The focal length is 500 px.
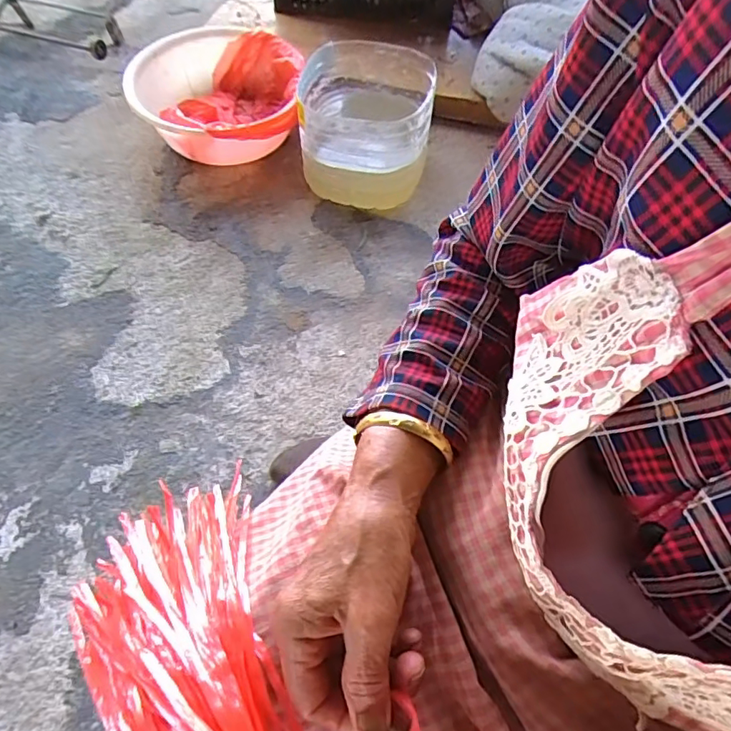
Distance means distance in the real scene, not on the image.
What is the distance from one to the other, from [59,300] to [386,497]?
0.85 metres

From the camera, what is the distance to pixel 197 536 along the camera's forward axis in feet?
1.21

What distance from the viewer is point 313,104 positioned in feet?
3.27

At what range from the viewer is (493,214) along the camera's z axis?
0.32m

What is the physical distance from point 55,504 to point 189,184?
2.185 feet

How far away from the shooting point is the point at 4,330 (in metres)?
0.85

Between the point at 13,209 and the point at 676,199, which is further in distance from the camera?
the point at 13,209

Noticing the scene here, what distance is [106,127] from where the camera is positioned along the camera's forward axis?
1.11 meters

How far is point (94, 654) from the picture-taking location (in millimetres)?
336

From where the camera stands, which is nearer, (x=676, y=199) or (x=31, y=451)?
(x=676, y=199)

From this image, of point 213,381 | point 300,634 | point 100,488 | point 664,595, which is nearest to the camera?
point 664,595

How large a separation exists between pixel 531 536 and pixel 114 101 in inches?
51.68

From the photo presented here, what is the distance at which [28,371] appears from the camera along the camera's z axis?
0.82 m

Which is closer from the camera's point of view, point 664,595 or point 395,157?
point 664,595

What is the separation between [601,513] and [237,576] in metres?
0.23

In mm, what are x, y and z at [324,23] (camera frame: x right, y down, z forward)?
(-96, -797, 1169)

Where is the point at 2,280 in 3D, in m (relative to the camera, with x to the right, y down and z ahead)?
(-0.652, -0.154, 0.902)

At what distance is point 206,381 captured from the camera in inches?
32.35

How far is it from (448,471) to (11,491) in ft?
2.29

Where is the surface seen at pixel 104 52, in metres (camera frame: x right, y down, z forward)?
(-0.626, -0.751, 1.204)

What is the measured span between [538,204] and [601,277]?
0.08 m

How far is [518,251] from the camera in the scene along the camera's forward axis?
1.052 ft

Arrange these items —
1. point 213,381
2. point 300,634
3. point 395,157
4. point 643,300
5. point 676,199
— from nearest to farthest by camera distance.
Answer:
point 676,199 → point 643,300 → point 300,634 → point 213,381 → point 395,157
